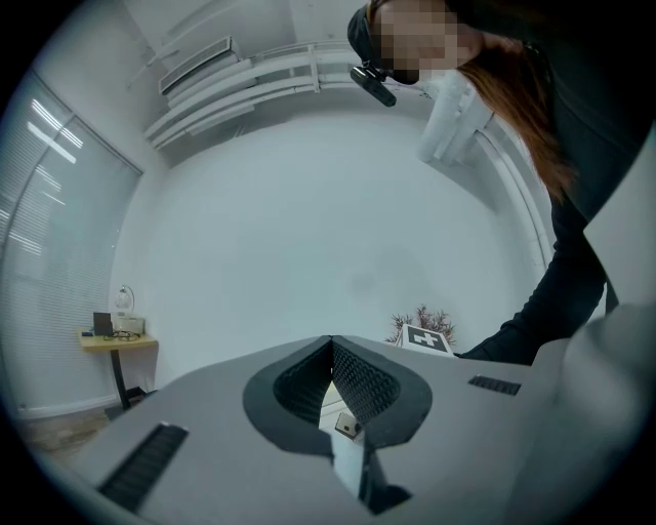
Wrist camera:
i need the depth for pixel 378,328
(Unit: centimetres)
67.5
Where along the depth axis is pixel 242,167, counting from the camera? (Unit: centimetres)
105.4
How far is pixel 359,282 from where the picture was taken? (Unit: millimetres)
742
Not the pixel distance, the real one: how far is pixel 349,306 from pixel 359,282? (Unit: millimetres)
124
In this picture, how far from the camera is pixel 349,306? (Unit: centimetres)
71.8
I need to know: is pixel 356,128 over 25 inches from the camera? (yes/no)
Yes.
